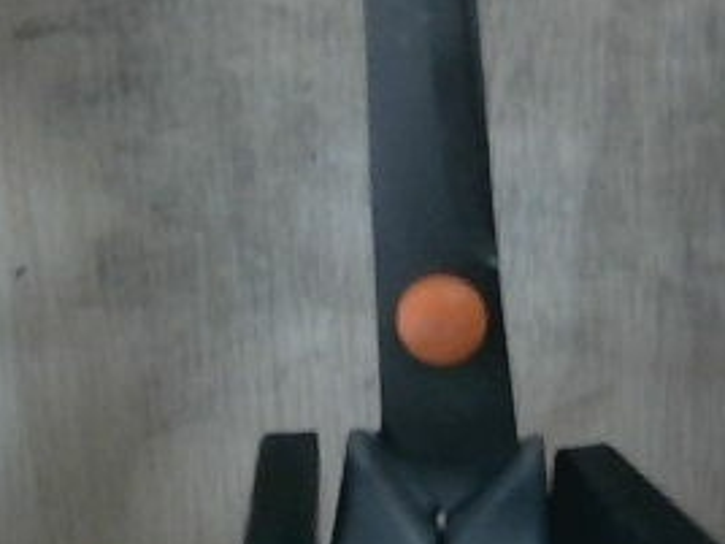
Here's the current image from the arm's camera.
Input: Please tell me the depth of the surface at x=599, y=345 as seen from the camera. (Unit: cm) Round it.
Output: I'd estimate 22 centimeters.
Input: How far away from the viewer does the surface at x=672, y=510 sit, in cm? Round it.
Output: About 13 centimeters from the camera.
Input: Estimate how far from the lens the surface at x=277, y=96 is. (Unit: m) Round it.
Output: Approximately 0.21 meters.
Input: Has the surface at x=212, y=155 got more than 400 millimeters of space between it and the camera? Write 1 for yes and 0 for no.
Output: 0
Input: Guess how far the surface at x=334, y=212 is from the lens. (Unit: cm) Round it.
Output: Approximately 22 centimeters.
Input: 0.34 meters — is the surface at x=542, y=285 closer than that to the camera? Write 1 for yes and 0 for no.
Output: 1
